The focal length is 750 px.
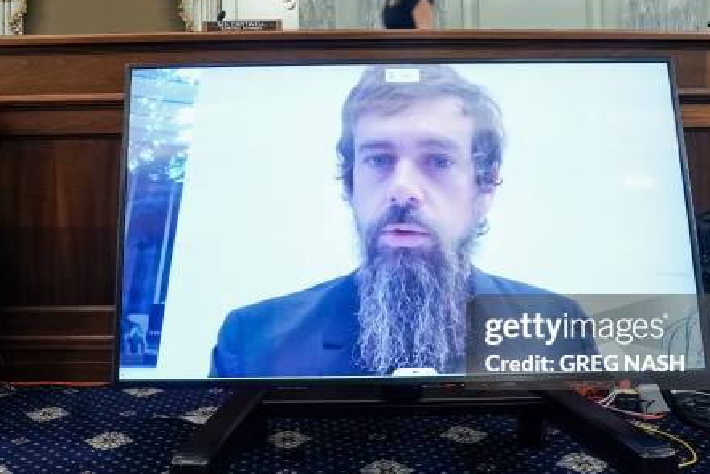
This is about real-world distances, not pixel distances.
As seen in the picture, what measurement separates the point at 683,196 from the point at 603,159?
0.46ft

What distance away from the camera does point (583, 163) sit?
119 cm

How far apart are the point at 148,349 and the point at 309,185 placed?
0.35m

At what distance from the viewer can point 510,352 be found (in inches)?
44.0

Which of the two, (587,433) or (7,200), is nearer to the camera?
(587,433)

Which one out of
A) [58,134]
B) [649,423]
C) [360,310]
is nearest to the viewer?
[360,310]

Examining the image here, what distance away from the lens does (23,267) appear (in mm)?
2030

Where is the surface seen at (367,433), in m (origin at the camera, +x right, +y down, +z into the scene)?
(0.02, 0.40, 1.53)

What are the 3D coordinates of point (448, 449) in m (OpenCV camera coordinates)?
(0.18, 0.40, 1.42)

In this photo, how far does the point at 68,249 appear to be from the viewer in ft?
6.66

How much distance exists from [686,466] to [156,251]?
0.99 m

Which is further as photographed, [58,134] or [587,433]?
[58,134]

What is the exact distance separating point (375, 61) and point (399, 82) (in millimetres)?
61

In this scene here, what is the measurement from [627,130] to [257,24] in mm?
1774

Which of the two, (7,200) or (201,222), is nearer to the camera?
(201,222)

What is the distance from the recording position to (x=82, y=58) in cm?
217

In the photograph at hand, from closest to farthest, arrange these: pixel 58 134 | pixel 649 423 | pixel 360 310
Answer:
pixel 360 310
pixel 649 423
pixel 58 134

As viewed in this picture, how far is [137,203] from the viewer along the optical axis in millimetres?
1196

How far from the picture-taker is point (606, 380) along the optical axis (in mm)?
1109

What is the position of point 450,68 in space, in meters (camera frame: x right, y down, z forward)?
(0.15, -0.27, 1.19)

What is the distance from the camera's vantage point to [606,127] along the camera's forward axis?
3.92 feet

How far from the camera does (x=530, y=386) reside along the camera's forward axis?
3.96 ft

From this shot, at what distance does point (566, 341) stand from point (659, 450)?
0.64 feet
